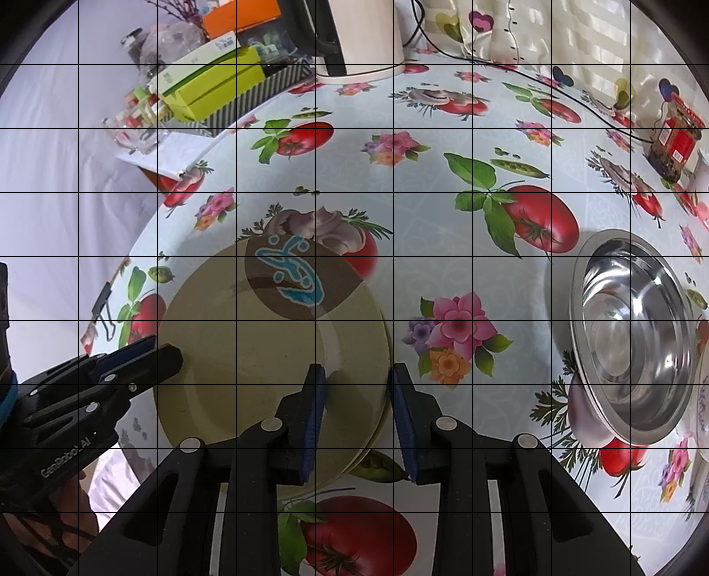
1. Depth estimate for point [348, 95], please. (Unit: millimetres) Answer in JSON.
{"estimate_mm": 284}
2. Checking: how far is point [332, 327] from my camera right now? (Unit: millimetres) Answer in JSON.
{"estimate_mm": 130}
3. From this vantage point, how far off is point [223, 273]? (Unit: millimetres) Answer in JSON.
{"estimate_mm": 155}
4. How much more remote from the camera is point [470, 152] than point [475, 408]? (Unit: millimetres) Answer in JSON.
{"estimate_mm": 73}
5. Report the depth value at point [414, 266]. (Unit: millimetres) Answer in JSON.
{"estimate_mm": 167}
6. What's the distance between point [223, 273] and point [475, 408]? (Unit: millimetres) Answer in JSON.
{"estimate_mm": 166}
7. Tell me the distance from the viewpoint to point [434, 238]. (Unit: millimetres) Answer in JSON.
{"estimate_mm": 172}
